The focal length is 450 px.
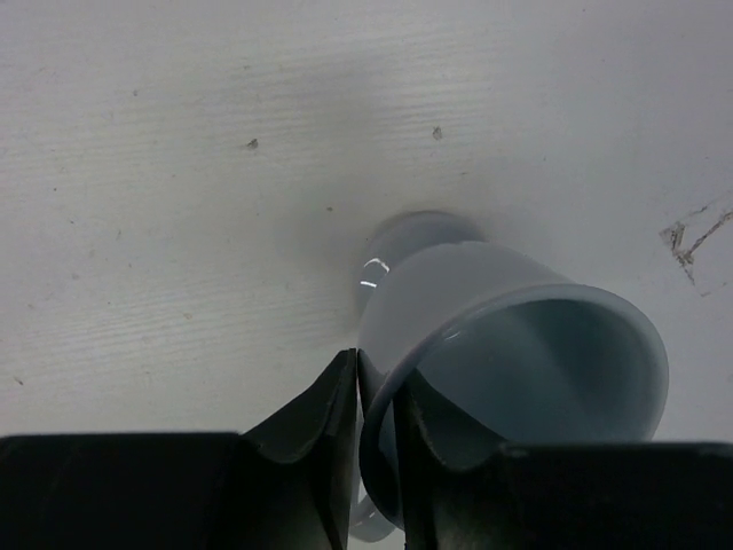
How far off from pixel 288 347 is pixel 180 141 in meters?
0.101

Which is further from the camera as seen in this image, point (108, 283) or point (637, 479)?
point (108, 283)

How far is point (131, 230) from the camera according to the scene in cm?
18.8

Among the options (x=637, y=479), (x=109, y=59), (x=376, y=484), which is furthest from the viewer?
(x=109, y=59)

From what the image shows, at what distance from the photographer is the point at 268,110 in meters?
0.175

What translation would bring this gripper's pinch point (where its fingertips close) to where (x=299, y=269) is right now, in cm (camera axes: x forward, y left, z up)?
(5.1, 3.2, 2.3)

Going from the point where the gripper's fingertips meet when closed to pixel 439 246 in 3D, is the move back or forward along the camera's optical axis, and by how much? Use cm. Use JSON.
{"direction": "forward", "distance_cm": 4.3}

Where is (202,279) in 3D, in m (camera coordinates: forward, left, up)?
(0.198, 0.077, 0.001)

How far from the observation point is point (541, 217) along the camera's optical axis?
0.652 feet

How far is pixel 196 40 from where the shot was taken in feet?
0.540

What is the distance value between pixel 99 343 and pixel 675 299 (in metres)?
0.276

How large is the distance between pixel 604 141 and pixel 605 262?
2.19 inches

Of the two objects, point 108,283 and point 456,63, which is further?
point 108,283

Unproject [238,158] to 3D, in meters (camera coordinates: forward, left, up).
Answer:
(0.181, 0.055, 0.050)

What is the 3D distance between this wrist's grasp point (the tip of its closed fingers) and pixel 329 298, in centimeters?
6.1

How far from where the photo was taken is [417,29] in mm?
168

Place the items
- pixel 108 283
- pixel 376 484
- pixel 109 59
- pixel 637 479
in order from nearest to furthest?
pixel 637 479
pixel 376 484
pixel 109 59
pixel 108 283

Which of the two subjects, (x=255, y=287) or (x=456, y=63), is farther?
(x=255, y=287)

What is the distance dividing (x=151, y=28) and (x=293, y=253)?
0.099m

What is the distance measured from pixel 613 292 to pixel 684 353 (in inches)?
2.30

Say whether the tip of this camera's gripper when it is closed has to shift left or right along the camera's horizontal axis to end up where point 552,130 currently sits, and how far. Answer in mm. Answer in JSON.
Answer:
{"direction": "right", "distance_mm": 75}

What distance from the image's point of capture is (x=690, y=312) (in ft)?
0.730

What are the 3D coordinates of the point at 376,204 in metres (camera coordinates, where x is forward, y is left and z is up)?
(0.191, 0.000, 0.033)

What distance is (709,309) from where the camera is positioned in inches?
8.77

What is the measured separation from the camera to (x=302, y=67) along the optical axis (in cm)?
17.0

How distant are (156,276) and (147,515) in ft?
0.605

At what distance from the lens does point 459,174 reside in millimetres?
189
